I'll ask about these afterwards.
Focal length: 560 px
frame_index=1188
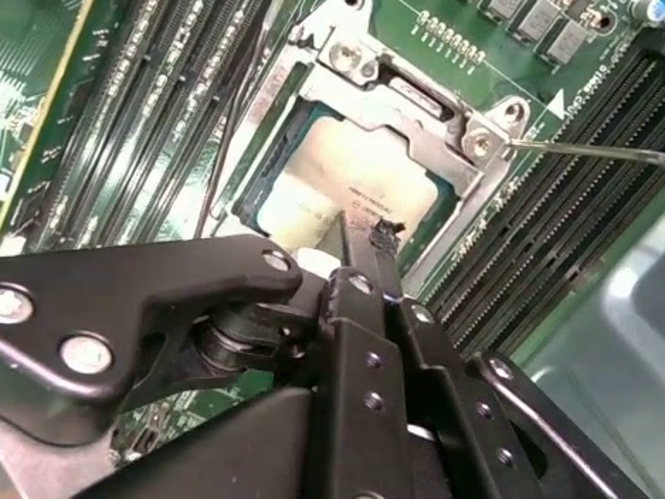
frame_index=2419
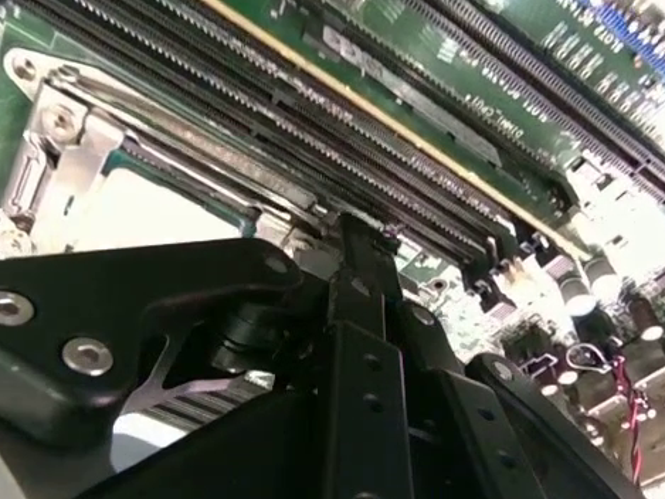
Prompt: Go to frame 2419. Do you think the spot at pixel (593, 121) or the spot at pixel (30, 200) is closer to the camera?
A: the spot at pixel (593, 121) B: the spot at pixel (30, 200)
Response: A: the spot at pixel (593, 121)

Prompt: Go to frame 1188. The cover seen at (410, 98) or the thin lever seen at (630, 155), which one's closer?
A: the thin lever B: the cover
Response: A: the thin lever

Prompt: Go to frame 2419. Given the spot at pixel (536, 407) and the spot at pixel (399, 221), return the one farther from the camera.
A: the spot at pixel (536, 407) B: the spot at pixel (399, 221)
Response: B: the spot at pixel (399, 221)

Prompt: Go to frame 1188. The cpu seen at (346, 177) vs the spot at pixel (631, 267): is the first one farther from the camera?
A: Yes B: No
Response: B: No

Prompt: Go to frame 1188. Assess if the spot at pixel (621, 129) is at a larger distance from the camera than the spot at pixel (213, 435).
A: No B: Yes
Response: B: Yes

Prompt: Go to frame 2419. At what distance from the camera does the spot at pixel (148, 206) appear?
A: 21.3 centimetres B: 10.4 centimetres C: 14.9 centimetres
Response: C: 14.9 centimetres

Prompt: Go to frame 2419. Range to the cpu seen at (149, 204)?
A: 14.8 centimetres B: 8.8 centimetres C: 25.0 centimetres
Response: A: 14.8 centimetres

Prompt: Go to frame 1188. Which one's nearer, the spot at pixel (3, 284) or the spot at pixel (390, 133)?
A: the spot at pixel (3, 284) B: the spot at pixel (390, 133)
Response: A: the spot at pixel (3, 284)

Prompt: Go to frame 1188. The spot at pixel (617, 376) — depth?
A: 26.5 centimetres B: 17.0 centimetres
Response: B: 17.0 centimetres

